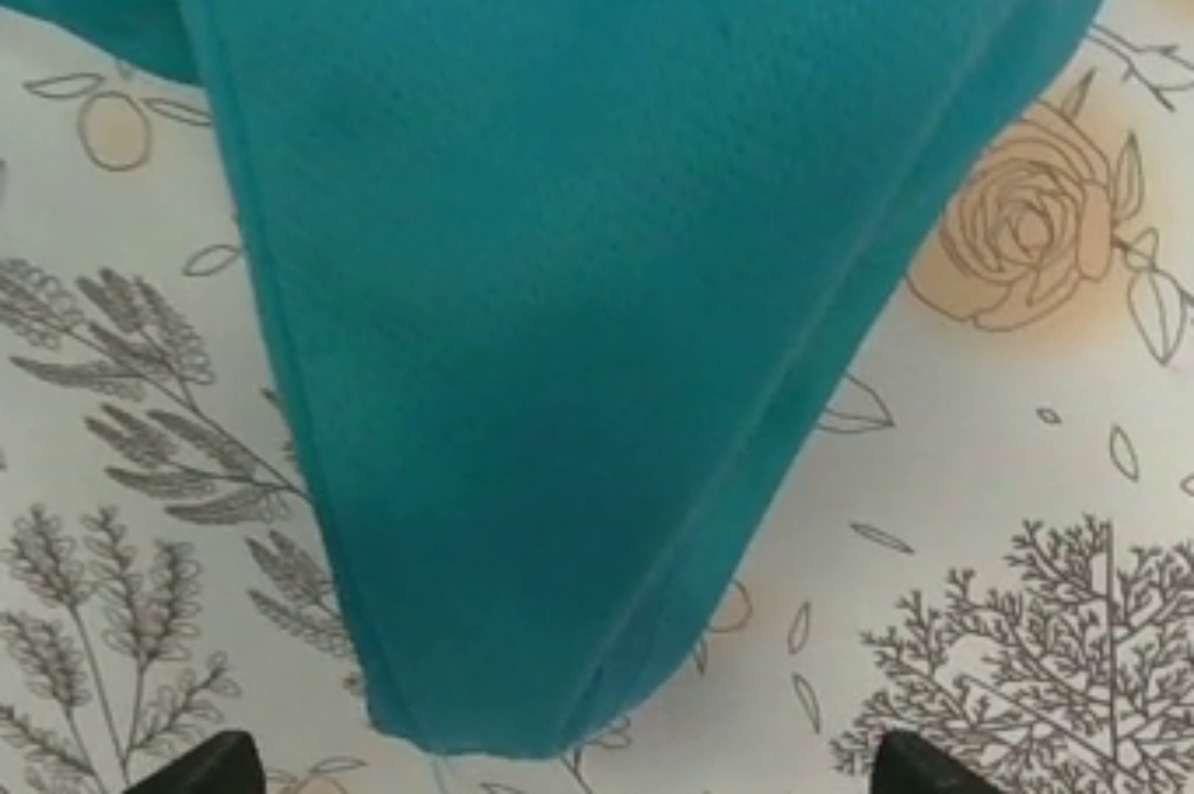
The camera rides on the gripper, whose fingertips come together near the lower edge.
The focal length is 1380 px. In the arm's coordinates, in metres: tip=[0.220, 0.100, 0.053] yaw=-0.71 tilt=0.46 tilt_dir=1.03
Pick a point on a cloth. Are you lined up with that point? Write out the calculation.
Cloth: pixel (611, 50)
Spot straight below the gripper: (570, 717)
Error right in the image ≈ 0.005 m
Error up in the image ≈ 0.073 m
Image right, in the arm's axes = (cos(yaw), sin(yaw)) = (cos(-0.71), sin(-0.71)) = (0.758, -0.652)
Image up, in the arm's axes = (-sin(yaw), cos(yaw)) = (0.652, 0.758)
Move = error right · image right + error up · image up = 0.005 · (0.758, -0.652) + 0.073 · (0.652, 0.758) = (0.051, 0.052) m
Goal = tip + move = (0.220, 0.100) + (0.051, 0.052) = (0.271, 0.152) m
Distance to move = √(0.051² + 0.052²) = 0.073 m
Lined up (within 0.02 m)? 0.073 ≥ 0.02, so no
